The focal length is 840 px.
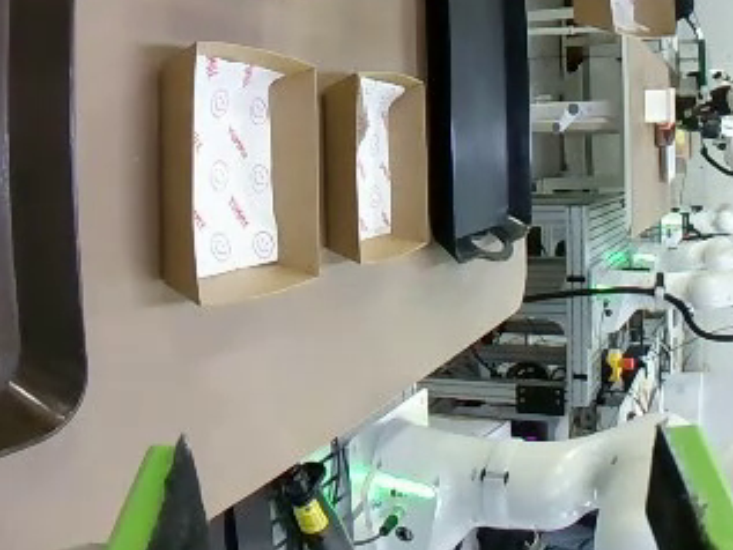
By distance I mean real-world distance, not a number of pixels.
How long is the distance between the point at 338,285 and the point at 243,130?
16.7 cm

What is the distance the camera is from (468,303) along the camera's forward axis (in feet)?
2.979

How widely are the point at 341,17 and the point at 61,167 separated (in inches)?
13.20

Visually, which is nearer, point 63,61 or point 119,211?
point 63,61

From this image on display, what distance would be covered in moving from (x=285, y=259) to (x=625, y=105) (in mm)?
1891

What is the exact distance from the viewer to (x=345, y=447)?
963 millimetres

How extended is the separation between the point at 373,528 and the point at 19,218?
730 mm

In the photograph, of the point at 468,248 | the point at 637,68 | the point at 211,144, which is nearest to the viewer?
the point at 211,144

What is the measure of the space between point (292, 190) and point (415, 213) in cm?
21.6

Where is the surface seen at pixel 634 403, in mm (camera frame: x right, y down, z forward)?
(855, 427, 2592)

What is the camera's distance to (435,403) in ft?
8.612

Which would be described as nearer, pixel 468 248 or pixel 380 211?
pixel 380 211

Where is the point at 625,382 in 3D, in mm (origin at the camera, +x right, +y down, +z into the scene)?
(826, 358, 2601)

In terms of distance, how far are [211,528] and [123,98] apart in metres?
0.452

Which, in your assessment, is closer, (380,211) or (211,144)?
(211,144)

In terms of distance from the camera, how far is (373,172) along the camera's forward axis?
697 millimetres

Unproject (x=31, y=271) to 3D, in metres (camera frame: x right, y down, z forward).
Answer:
(-0.154, 0.001, 0.365)

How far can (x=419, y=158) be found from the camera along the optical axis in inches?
30.30

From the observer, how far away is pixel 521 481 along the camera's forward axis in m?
0.989

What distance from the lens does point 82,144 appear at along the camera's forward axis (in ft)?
1.317

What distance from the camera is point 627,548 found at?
0.853 meters

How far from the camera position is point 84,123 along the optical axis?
0.402 meters

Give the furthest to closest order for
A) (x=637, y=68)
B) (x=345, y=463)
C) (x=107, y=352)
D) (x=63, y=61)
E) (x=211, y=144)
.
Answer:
1. (x=637, y=68)
2. (x=345, y=463)
3. (x=211, y=144)
4. (x=107, y=352)
5. (x=63, y=61)
